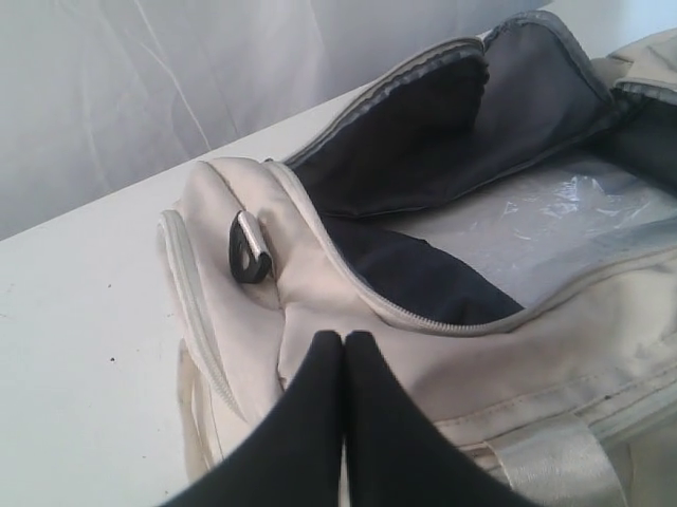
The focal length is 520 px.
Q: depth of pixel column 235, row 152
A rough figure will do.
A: Looks like 74 cm.
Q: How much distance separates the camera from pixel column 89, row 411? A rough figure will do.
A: 45 cm.
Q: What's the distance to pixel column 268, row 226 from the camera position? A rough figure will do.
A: It's about 29 cm away.
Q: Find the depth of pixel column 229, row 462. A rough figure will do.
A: The depth is 7 cm.
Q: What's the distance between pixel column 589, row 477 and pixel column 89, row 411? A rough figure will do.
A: That's roughly 41 cm.
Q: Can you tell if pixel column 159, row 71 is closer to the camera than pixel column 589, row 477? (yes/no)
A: No
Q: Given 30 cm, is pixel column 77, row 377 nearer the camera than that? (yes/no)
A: No
